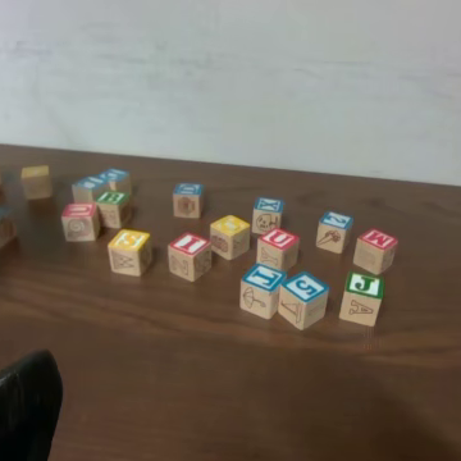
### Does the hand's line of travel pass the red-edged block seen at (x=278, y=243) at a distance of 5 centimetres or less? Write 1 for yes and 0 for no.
0

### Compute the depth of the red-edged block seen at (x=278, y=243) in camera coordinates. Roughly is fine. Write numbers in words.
Thirty-nine centimetres.

